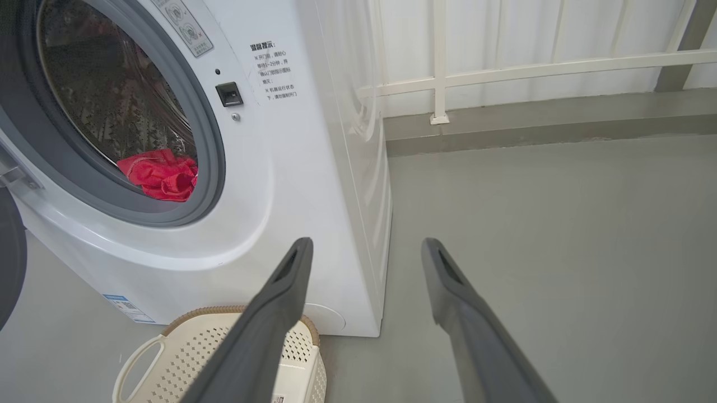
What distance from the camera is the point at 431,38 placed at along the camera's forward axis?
0.953 meters

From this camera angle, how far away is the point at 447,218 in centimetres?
74.6

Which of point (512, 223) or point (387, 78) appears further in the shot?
point (387, 78)

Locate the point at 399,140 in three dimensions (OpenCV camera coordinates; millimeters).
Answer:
(160, -217, 1009)

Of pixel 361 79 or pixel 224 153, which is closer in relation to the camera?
pixel 224 153

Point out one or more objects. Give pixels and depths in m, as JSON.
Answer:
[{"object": "white railing", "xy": [504, 70], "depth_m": 0.968}]

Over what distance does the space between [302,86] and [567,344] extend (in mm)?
572

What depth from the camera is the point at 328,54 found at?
0.873 ft

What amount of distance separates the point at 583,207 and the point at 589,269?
0.671 feet

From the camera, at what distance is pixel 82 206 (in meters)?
0.422

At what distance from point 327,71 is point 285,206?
161 millimetres

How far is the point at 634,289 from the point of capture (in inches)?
19.30

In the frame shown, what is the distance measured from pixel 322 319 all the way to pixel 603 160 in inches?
36.35

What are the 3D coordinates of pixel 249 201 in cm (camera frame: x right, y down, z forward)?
(-14.2, 0.3, 36.2)

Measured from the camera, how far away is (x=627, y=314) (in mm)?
459

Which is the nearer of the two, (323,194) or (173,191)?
(323,194)

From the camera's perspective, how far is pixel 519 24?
2.907 feet

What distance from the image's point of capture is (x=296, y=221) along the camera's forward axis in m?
0.349
